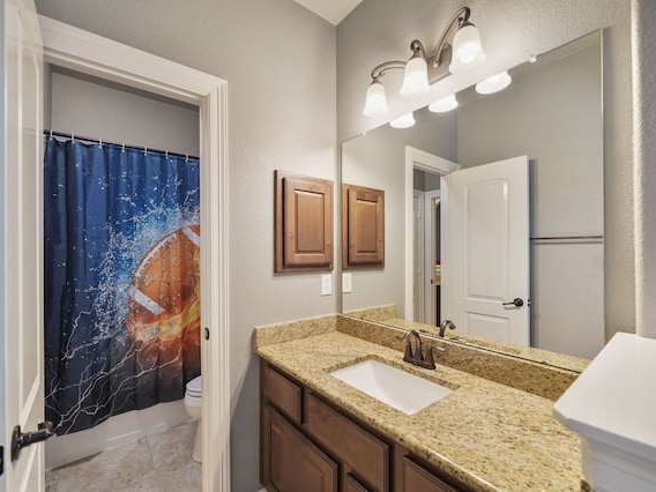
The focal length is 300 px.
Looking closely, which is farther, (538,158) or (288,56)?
(288,56)

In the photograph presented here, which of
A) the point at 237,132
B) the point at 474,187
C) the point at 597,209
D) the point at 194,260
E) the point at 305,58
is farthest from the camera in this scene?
the point at 194,260

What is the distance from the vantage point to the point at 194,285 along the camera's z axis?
7.63ft

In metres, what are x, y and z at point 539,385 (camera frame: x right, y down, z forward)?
(0.71, 0.47, 1.02)

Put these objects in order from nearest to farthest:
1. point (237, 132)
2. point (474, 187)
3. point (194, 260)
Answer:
point (474, 187), point (237, 132), point (194, 260)

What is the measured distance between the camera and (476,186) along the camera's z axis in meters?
1.25

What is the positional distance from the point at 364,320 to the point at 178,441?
5.50ft

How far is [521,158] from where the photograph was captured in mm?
1118

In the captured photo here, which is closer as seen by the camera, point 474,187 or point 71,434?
point 474,187

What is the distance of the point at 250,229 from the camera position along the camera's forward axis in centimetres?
152

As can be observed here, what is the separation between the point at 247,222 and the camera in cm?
151

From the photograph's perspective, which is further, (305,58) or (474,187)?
(305,58)

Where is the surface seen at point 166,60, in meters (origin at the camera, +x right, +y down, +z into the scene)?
(-0.70, -0.80, 1.27)

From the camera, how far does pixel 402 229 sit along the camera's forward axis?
1.60 metres

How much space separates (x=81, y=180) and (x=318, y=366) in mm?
1916

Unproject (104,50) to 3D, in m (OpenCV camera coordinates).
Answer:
(-0.87, -0.76, 1.12)

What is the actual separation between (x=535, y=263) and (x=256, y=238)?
3.98 ft

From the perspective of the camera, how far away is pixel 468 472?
66 centimetres

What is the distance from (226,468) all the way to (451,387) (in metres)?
1.13

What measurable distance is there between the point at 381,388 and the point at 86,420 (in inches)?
76.1

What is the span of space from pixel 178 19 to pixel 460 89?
128 centimetres

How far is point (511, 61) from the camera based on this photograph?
44.9 inches

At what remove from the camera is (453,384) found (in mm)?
1112
